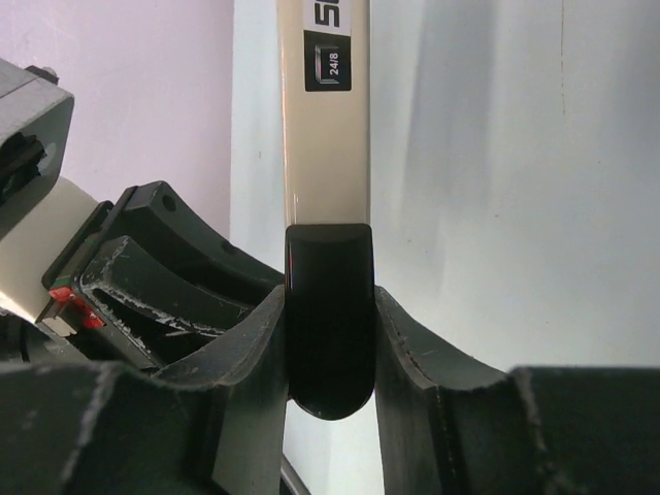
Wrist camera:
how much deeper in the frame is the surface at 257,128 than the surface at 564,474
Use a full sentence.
From the viewpoint, the surface at 257,128 is farther than the surface at 564,474 by approximately 45.0 cm.

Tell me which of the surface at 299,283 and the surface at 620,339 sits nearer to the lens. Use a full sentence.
Measured from the camera, the closer of the surface at 299,283 and the surface at 620,339 is the surface at 299,283.

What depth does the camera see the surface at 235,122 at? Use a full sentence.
In this image, the depth of the surface at 235,122 is roughly 55.3 cm.

